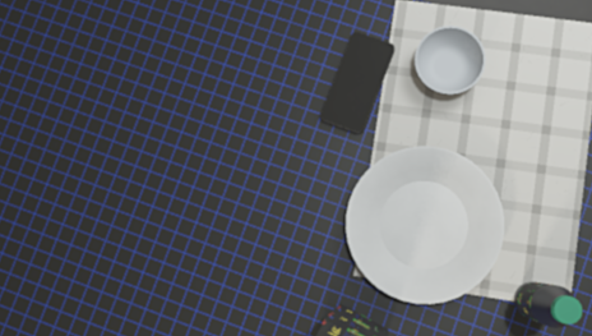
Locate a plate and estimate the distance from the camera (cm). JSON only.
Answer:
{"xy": [425, 225], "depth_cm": 75.7}

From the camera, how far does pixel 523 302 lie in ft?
2.20

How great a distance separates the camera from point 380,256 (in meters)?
0.76

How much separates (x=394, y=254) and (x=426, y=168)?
0.13 meters

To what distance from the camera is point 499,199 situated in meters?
0.73

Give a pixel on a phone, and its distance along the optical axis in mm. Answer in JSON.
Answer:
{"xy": [357, 82], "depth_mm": 803}

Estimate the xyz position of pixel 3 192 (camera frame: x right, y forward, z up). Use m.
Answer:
(-0.429, 0.876, -0.037)

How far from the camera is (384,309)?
0.75 metres

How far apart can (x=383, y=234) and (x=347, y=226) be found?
0.175 ft

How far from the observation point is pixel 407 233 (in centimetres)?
76.0

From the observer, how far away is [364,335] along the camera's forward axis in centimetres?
59.6

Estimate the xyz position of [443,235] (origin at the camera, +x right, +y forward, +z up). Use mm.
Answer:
(206, 751, -94)

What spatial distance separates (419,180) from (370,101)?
133 mm

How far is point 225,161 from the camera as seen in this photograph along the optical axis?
2.712 ft

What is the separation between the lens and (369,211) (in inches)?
30.23

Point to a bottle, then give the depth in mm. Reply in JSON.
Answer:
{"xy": [547, 304], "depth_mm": 596}
